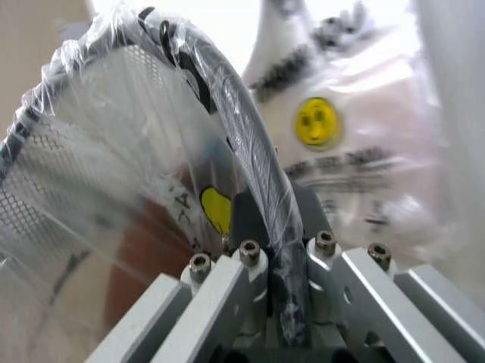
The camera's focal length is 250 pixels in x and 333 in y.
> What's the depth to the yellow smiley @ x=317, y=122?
Maybe 41.0 centimetres.
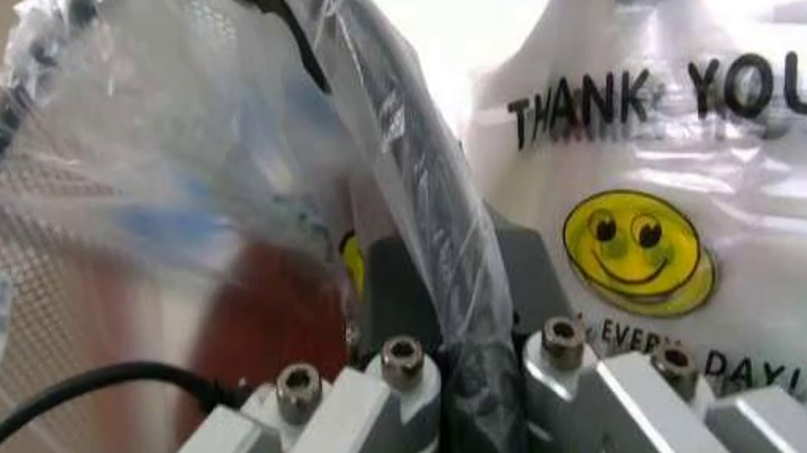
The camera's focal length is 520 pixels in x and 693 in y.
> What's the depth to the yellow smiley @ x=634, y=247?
Maybe 38.4 centimetres.
